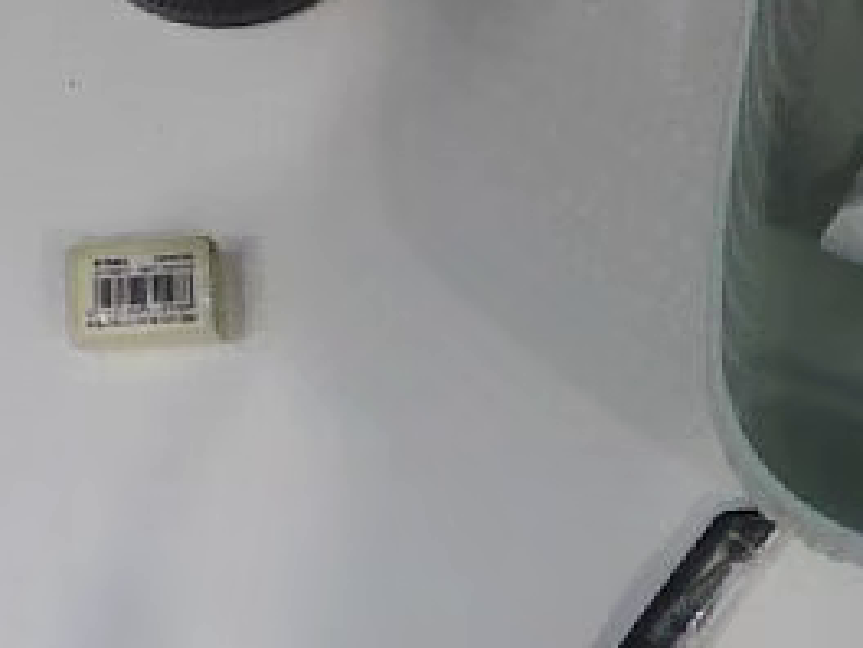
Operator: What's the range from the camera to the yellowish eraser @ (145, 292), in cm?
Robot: 35.5 cm
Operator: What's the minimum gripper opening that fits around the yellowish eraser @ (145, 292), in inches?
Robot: 1.3 in
